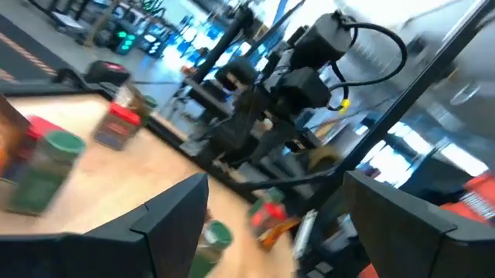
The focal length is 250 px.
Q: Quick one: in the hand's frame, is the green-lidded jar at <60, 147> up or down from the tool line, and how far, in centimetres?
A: down: 4.6 cm
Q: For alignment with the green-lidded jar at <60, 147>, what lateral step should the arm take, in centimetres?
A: left: 22.5 cm
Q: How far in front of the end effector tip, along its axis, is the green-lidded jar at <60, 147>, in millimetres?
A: 165 mm
